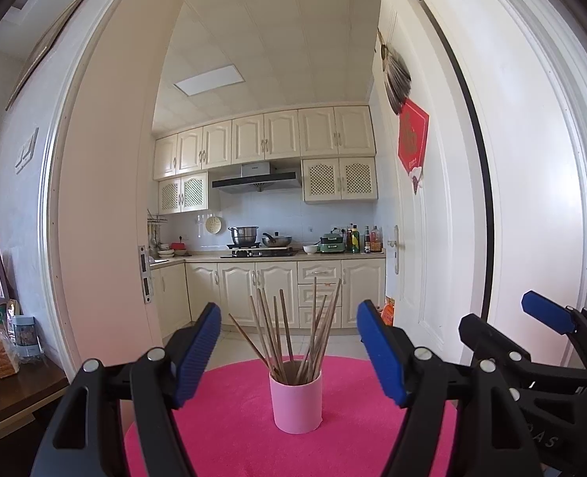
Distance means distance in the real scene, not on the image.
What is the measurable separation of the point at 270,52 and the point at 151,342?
1903 millimetres

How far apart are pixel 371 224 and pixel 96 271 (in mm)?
2577

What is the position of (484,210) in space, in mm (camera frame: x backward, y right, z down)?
(-421, 432, -65)

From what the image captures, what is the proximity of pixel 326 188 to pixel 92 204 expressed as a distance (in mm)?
2270

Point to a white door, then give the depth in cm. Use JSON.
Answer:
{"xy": [436, 216], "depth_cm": 67.1}

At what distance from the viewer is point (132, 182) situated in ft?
1.54

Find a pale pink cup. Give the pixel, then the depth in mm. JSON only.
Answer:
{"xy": [296, 402], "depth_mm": 296}

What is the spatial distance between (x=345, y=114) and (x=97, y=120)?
7.882 ft

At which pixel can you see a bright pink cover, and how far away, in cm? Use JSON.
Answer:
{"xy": [247, 433], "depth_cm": 29.6}

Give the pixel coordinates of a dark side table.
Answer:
(6, 390)

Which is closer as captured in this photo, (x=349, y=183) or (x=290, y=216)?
(x=349, y=183)

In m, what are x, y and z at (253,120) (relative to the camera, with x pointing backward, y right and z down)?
(-2.424, -0.434, -1.301)

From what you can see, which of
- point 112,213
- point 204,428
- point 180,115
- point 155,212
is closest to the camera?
point 204,428

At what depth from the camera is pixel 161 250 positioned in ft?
8.98

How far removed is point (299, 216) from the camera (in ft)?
8.96

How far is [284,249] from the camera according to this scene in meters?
2.49

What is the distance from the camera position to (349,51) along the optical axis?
4.595ft

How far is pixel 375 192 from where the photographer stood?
2.37 metres

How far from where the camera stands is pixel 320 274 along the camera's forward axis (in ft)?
7.31

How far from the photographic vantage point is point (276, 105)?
2.32 meters

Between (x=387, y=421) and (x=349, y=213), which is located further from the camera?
(x=349, y=213)
